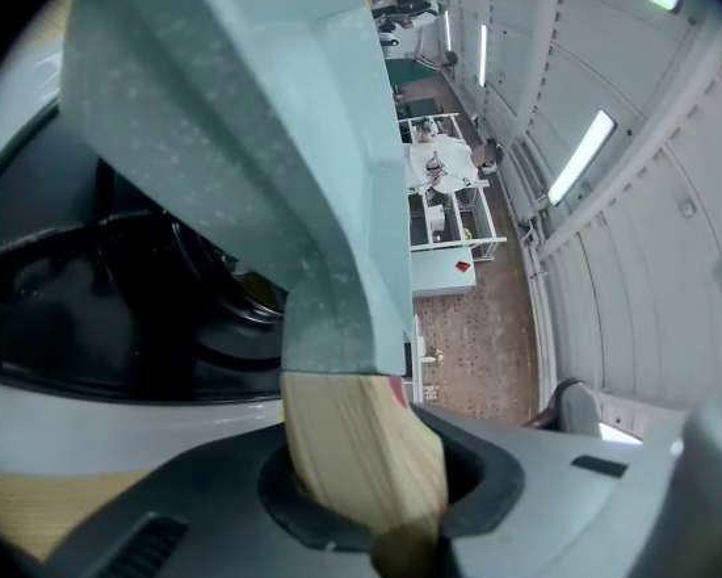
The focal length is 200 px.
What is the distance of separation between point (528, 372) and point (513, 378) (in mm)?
243

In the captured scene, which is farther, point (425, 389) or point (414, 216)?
point (414, 216)

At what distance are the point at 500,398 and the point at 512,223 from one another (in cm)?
282.2

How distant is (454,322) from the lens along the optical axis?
104.22 inches

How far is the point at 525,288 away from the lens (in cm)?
242.3

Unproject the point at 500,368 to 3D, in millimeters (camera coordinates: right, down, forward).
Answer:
(1946, 1098, 2226)

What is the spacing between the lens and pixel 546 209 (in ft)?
7.172

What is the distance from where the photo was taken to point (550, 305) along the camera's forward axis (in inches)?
89.40

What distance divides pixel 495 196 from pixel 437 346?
287.5 centimetres

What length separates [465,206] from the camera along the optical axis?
296.3 cm

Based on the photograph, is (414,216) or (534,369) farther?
(414,216)

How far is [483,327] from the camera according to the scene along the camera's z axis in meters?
2.486

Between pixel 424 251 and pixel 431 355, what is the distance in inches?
57.96

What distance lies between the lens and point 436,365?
2.541 meters

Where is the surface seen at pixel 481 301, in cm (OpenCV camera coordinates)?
(177.7, 16.4, 261.2)

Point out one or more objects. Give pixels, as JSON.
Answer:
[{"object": "pan", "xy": [264, 139]}, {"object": "handle", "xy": [353, 453]}]

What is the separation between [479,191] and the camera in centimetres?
248.3
